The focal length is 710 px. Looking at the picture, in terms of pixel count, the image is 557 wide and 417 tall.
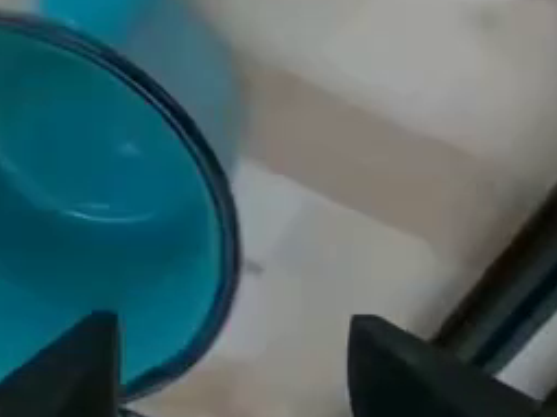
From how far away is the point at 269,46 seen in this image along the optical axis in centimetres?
25.1

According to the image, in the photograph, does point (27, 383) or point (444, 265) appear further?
point (444, 265)

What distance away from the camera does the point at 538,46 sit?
249mm

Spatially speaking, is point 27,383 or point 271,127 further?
point 271,127

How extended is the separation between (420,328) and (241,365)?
82 millimetres

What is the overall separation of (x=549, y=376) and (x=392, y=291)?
7.5 cm

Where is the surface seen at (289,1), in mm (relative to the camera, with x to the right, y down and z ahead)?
(3, -70, 243)

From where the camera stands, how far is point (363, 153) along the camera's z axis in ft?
0.89

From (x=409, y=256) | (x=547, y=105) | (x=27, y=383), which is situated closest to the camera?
(x=27, y=383)

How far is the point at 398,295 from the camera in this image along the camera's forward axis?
0.31 m

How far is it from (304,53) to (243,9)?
0.03 m

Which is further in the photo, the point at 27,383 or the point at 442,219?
the point at 442,219

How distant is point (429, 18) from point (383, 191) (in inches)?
2.63

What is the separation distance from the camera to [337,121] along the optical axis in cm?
26.5

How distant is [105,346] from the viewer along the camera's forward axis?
0.294ft

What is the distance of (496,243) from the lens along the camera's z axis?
0.954ft

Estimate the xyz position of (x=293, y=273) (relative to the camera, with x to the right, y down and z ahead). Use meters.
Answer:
(0.005, 0.028, 0.303)

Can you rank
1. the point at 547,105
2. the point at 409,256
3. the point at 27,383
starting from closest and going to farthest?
1. the point at 27,383
2. the point at 547,105
3. the point at 409,256

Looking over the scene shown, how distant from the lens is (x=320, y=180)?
27.9cm

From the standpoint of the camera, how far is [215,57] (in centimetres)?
24.6

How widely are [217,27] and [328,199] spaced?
0.265 feet

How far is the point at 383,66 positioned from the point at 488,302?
10.5cm

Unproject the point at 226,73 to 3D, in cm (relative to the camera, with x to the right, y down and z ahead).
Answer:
(-1.9, -4.8, 25.1)
